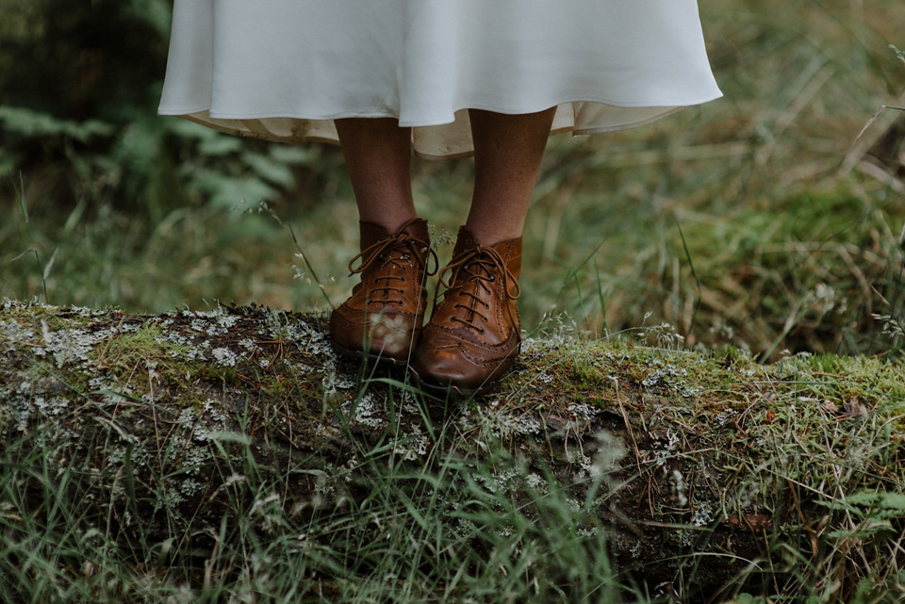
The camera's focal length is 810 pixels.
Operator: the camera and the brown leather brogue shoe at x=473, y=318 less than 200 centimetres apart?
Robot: yes
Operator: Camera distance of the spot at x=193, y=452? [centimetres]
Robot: 77.7
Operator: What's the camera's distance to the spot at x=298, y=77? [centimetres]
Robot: 81.7
